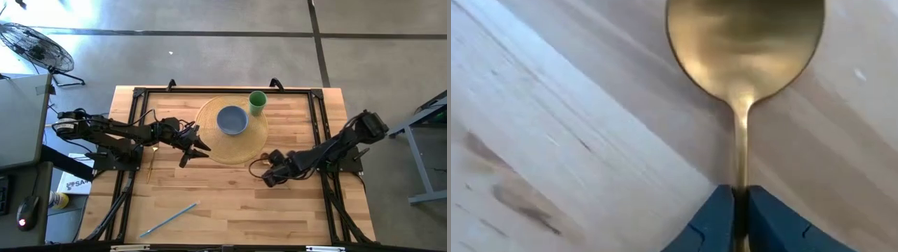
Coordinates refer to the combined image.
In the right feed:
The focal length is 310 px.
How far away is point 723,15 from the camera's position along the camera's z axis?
10.6 cm

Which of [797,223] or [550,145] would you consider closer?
[797,223]

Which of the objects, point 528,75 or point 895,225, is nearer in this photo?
point 895,225

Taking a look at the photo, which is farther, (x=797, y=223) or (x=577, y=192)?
(x=577, y=192)

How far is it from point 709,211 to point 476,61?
3.97 inches

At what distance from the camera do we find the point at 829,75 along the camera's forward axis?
0.329ft

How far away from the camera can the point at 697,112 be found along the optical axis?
0.11 metres

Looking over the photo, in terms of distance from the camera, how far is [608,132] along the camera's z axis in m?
0.11

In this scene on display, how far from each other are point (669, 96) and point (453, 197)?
0.09 m

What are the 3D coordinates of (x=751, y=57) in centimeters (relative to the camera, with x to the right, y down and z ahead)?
(2.6, -2.3, 10.4)

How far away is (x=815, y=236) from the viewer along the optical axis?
64 millimetres

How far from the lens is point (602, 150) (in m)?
0.11

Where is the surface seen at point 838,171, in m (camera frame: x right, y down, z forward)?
(0.055, 0.015, 0.098)

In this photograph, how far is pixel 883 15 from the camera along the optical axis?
9.8 centimetres

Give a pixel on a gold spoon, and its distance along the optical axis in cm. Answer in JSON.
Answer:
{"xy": [745, 28], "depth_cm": 10.5}

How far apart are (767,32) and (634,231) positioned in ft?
0.27

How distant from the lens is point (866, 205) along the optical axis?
0.314 feet

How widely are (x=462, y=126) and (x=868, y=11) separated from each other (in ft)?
0.48
